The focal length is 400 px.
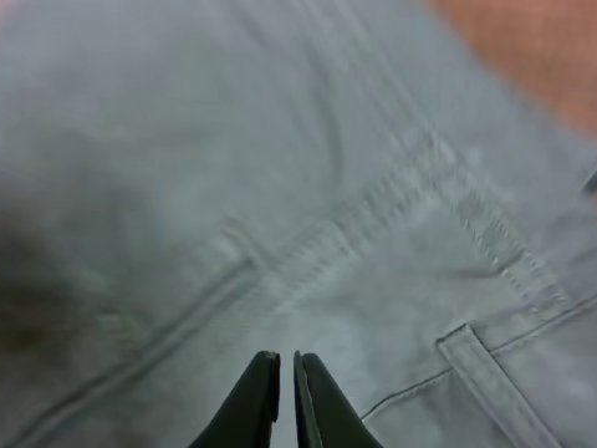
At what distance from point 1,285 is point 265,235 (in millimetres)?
131

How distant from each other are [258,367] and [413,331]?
0.089 m

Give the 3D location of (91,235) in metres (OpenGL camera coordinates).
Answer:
(-0.093, -0.005, -0.178)

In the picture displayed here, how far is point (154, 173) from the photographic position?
6.82 inches

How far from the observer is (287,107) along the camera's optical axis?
0.529 ft

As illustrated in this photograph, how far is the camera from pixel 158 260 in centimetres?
17.2

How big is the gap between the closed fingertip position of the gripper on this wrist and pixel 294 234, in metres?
0.073

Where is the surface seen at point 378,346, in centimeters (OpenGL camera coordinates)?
(3.0, -4.7, -15.4)

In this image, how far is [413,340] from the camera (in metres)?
0.152

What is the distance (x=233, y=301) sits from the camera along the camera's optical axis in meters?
0.166

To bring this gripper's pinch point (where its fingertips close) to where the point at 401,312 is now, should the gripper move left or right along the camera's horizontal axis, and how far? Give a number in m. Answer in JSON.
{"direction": "right", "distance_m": 0.042}

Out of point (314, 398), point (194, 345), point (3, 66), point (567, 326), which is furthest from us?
point (3, 66)

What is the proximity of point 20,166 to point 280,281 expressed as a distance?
0.449 ft

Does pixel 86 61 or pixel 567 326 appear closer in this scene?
pixel 567 326

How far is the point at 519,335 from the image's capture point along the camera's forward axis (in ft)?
0.473

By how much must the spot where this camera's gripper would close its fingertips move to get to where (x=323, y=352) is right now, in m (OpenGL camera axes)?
(0.013, -0.016, -0.063)

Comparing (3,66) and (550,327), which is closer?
(550,327)

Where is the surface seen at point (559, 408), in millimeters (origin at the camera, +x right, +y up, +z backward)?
(90, -64, -142)

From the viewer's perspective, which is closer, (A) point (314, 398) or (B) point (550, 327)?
(A) point (314, 398)

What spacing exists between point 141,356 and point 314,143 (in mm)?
116

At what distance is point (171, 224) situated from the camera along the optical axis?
0.172m

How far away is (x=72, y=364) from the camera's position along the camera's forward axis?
0.582 feet

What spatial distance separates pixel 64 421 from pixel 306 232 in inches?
5.46

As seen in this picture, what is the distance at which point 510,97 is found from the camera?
150mm

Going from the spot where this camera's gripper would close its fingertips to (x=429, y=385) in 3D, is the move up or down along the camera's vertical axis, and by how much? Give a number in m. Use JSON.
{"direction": "down", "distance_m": 0.025}

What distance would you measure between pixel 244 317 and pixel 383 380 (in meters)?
0.059

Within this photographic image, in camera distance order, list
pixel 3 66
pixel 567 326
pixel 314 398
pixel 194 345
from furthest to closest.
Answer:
pixel 3 66 > pixel 194 345 > pixel 567 326 > pixel 314 398
